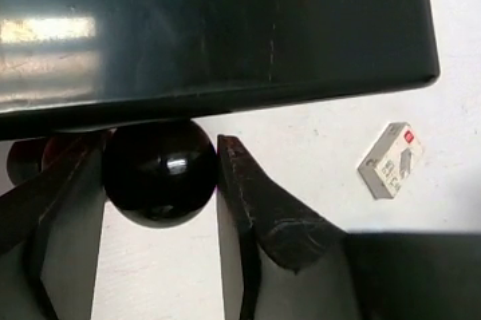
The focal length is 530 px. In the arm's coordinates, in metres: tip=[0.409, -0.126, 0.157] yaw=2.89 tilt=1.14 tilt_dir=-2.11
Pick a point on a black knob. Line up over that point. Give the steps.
Black knob: at (158, 169)
Spot straight below the gripper: (161, 147)
Error right in the image ≈ -0.009 m
Error up in the image ≈ -0.006 m
Image right, in the arm's axes = (cos(yaw), sin(yaw)) = (cos(2.89), sin(2.89)) = (-0.969, 0.249)
Image up, in the arm's axes = (-sin(yaw), cos(yaw)) = (-0.249, -0.969)
Move = error right * image right + error up * image up = -0.009 * (-0.969, 0.249) + (-0.006) * (-0.249, -0.969) = (0.010, 0.004) m
Goal = tip + move = (0.409, -0.126) + (0.010, 0.004) = (0.419, -0.122) m
Distance to move = sqrt(0.010^2 + 0.004^2) = 0.011 m
Lined up to begin with (within 0.02 m)? 0.011 < 0.02, so yes
